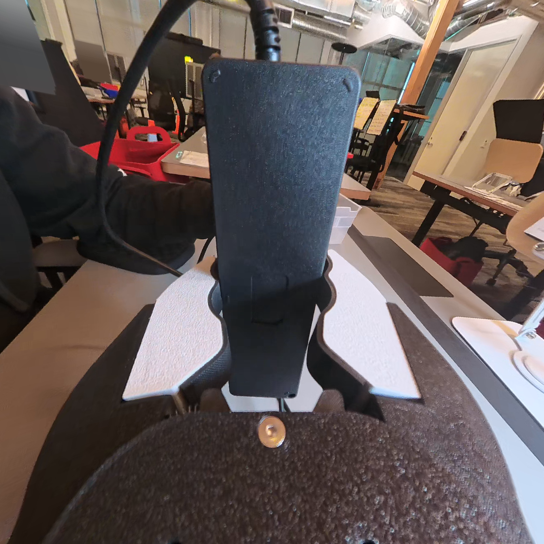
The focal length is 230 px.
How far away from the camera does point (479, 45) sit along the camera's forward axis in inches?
151.81

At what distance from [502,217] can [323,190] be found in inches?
77.79

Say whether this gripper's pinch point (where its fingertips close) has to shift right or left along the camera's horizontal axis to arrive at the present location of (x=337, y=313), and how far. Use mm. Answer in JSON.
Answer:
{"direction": "right", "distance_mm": 25}

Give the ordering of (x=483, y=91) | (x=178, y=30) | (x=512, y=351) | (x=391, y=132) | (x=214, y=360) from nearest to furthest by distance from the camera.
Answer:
(x=214, y=360), (x=512, y=351), (x=391, y=132), (x=483, y=91), (x=178, y=30)

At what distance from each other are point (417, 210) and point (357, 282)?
441.2 centimetres

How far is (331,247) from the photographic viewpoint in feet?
1.843

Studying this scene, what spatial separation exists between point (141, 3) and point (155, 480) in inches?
286.32

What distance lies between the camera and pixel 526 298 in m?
1.507

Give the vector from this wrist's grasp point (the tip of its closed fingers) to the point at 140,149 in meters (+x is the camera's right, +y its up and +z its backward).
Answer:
(-0.595, 0.545, -0.888)

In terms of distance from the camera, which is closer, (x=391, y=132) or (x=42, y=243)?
(x=42, y=243)

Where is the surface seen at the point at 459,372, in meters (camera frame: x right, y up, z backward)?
(0.260, -0.139, -0.317)

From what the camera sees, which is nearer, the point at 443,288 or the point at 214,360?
the point at 214,360

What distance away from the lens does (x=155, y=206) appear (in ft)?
1.196

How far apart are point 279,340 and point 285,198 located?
0.073 m

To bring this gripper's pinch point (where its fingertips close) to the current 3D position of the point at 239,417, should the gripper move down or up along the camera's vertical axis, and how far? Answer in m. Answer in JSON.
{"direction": "down", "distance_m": 0.041}

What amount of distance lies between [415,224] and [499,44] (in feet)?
11.308

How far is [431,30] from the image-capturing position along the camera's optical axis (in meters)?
3.287

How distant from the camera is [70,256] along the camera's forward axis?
444 mm

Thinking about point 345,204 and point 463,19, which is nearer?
point 345,204

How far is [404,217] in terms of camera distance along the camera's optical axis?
130.09 inches

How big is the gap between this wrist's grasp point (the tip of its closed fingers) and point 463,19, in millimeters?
5839

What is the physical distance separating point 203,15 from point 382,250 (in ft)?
23.531

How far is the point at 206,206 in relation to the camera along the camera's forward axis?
340mm

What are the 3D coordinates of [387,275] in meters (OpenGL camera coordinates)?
(0.252, -0.008, -0.498)

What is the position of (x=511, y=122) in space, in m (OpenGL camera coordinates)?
(1.509, 0.940, -1.436)

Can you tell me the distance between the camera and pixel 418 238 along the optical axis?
239.1cm

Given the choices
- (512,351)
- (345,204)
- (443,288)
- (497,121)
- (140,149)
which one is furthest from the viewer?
(497,121)
